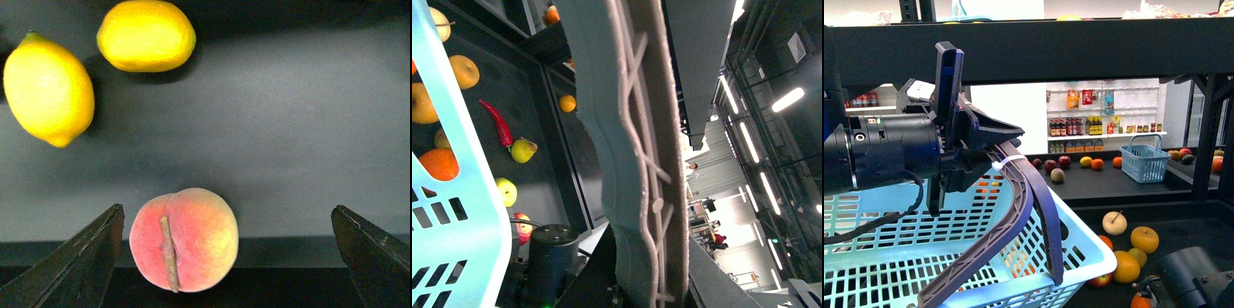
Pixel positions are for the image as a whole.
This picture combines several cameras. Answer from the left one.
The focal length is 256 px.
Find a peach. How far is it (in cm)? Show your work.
Position in the image: (183, 239)
Edges: (133, 256), (238, 228)
Apparent size = sqrt((238 - 133)^2 + (256 - 228)^2) = 109 px
Physical size: about 7.9 cm
Depth = focal length * physical size / apparent size = 256 * 7.9 / 109 = 18.6 cm
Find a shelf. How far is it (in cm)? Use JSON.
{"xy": [300, 128], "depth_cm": 22.4}
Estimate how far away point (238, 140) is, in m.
0.23
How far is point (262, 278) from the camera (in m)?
0.22
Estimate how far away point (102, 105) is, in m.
0.25
